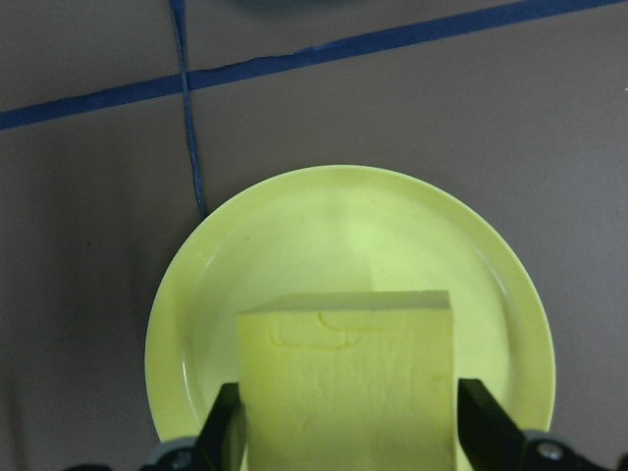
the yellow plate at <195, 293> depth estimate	24.5 cm
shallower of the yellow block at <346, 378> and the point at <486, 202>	the yellow block at <346, 378>
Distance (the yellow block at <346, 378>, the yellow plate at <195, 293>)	13.0 cm
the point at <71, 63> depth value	26.5 cm
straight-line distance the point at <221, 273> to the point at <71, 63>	15.3 cm
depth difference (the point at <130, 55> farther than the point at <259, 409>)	11.6 cm
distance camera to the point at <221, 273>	24.6 cm
